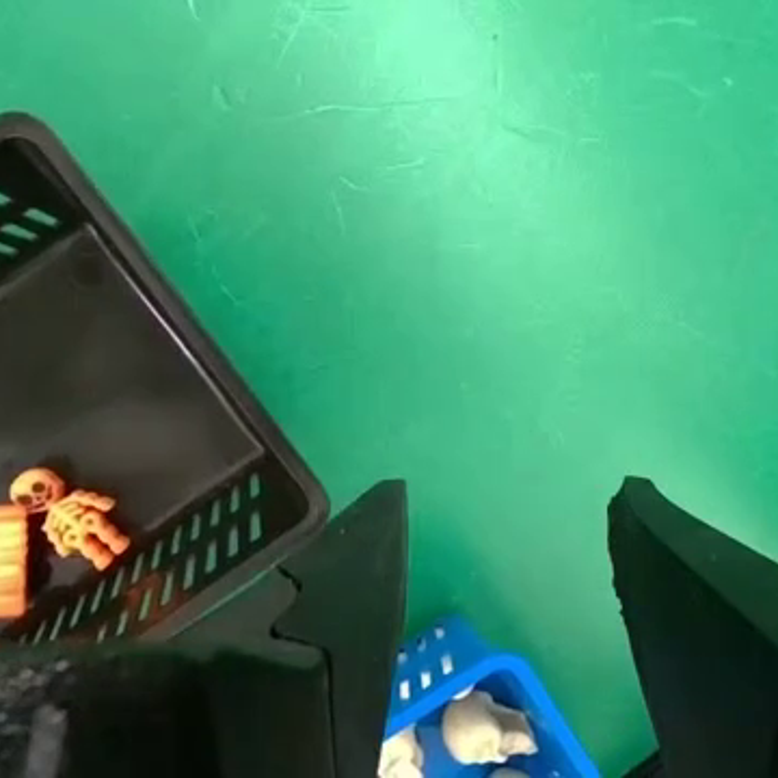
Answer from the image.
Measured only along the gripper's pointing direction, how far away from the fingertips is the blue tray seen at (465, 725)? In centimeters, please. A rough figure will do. Around 8 centimeters
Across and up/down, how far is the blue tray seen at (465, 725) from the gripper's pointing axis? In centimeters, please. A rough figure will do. 1 centimeter to the left and 13 centimeters down
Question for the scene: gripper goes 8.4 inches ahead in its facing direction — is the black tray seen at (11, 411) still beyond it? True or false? False
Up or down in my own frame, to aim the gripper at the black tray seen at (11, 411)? Down
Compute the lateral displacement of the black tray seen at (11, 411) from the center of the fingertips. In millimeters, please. 137 millimeters to the left
